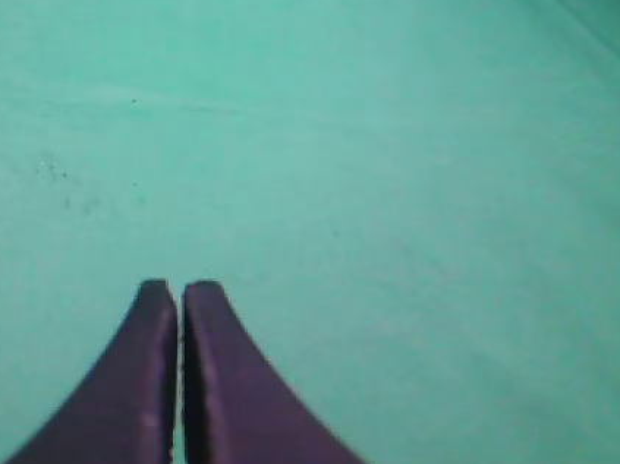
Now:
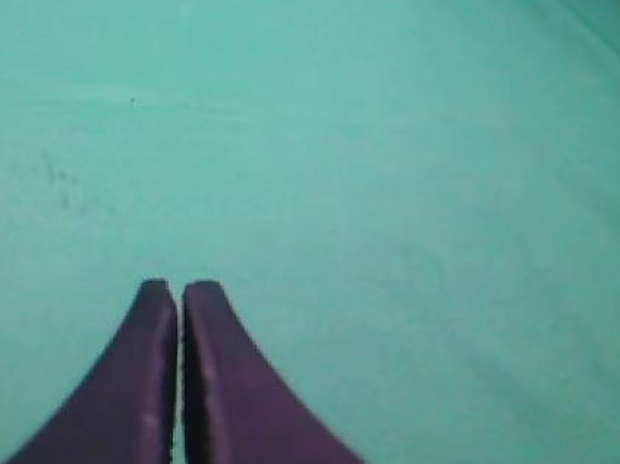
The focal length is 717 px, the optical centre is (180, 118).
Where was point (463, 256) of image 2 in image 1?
[464, 257]
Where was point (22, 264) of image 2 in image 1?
[24, 264]
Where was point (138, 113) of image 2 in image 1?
[139, 114]
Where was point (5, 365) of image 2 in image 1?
[7, 365]
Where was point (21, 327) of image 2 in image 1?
[23, 327]
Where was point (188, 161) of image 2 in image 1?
[189, 162]
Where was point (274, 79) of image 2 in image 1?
[275, 81]
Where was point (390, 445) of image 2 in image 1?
[392, 445]
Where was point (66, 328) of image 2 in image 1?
[68, 328]
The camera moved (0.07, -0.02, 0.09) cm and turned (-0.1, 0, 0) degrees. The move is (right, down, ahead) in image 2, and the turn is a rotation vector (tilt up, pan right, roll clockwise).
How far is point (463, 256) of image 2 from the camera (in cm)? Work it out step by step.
In image 1: (464, 257)
Lens distortion: small
Corrected for the turn = (464, 257) rotated by (0.1, 0, 0) degrees = (464, 256)
Parallax in x = 464 - 463 = 1 px, too small to triangulate
Estimated depth ~ 31.3 cm
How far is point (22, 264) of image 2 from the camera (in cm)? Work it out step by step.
In image 1: (24, 264)
Lens distortion: small
Corrected for the turn = (24, 264) rotated by (0.1, 0, 0) degrees = (24, 263)
Parallax in x = 24 - 22 = 2 px, too small to triangulate
Estimated depth ~ 30.5 cm
